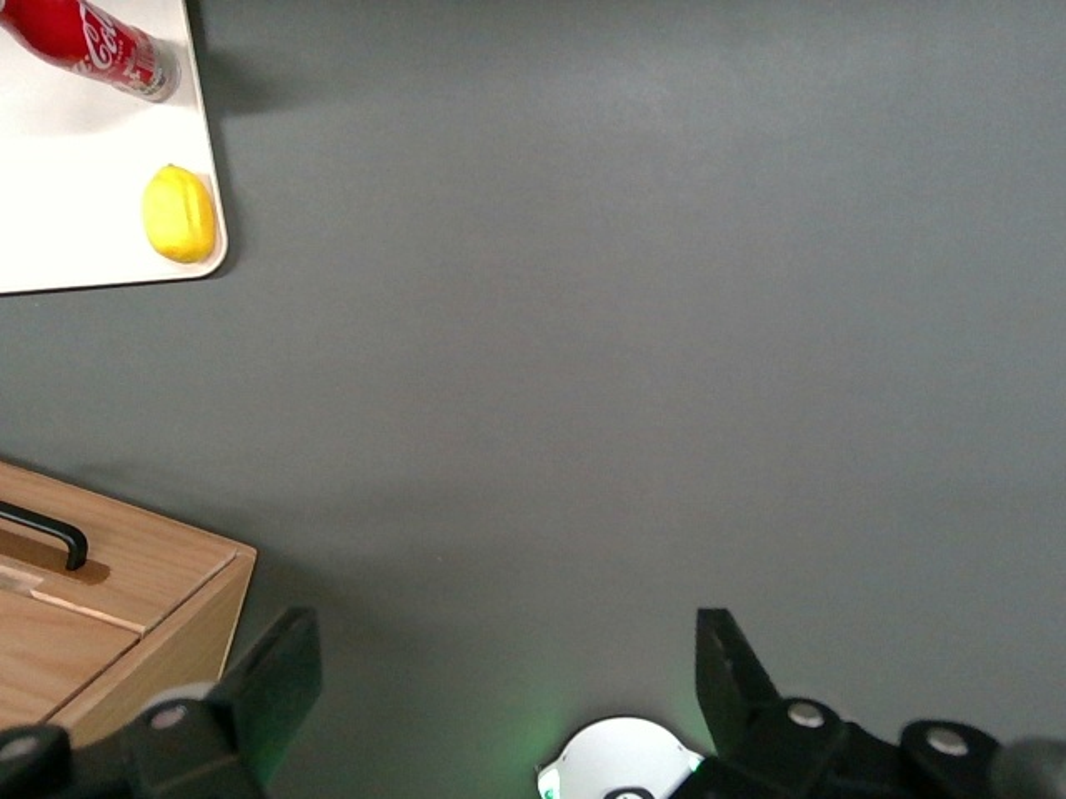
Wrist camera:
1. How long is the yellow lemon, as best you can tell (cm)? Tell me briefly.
Roughly 8.5 centimeters at its longest.
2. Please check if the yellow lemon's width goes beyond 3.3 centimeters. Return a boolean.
True
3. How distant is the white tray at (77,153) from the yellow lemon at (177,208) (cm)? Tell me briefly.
Just about 11.3 centimeters.
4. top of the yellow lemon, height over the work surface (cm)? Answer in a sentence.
It reaches 3.0 centimeters.
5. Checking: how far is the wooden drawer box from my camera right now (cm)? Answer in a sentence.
Its depth is about 52.7 centimeters.
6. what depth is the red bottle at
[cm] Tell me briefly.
Maybe 45.2 centimeters.
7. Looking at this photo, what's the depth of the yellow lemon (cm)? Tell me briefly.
Around 55.8 centimeters.
